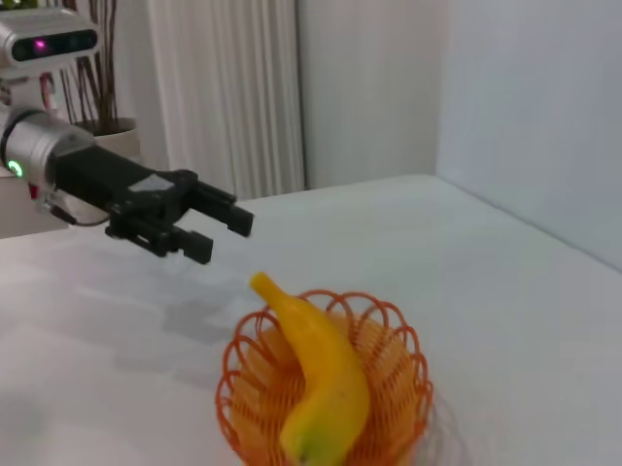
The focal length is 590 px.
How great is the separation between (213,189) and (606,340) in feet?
1.05

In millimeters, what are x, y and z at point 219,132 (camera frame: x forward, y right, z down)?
(1683, -279, -291)

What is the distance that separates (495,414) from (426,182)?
1.542ft

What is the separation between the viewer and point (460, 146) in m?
0.76

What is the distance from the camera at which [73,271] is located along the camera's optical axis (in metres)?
0.59

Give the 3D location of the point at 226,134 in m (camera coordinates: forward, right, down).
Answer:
(1.692, -0.258, -0.287)

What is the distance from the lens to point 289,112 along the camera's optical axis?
1.71m

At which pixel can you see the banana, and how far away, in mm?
(321, 373), 336 mm

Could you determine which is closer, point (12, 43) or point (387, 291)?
point (12, 43)

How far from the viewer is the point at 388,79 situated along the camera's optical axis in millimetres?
1168

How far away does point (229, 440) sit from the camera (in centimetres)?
31.1

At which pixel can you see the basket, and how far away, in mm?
[398, 389], 366 mm

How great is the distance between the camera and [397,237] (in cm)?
63.7

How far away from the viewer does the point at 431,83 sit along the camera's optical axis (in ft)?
3.32

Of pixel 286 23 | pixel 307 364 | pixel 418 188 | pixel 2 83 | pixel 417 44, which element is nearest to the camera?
pixel 307 364

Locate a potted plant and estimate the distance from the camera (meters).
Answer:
(102, 87), 2.114 meters

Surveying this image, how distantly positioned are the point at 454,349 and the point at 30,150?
13.75 inches

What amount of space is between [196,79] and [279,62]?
23.1 centimetres

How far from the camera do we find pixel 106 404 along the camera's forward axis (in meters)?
0.40
